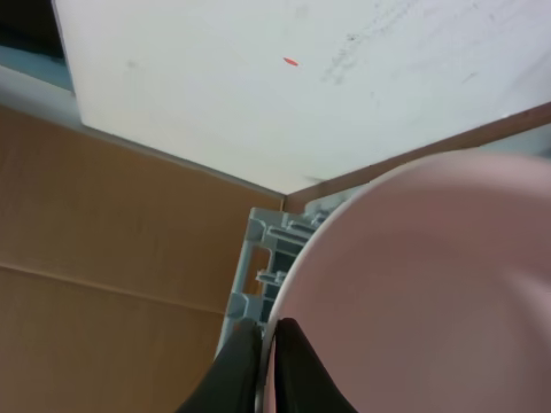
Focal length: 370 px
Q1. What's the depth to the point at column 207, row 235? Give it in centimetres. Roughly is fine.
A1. The distance between the lens and the point at column 207, row 235 is 59cm.

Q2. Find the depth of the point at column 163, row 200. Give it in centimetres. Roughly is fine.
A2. Along the camera's viewing axis, the point at column 163, row 200 is 57cm out.

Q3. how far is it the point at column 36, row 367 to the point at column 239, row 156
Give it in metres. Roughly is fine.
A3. The distance of the point at column 36, row 367 from the point at column 239, row 156 is about 0.39m.

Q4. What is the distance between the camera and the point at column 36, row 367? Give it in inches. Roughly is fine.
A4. The estimated depth of the point at column 36, row 367 from the camera is 19in.

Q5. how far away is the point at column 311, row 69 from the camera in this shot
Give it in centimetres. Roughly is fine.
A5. The camera is separated from the point at column 311, row 69 by 30cm.

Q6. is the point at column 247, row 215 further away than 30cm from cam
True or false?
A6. true

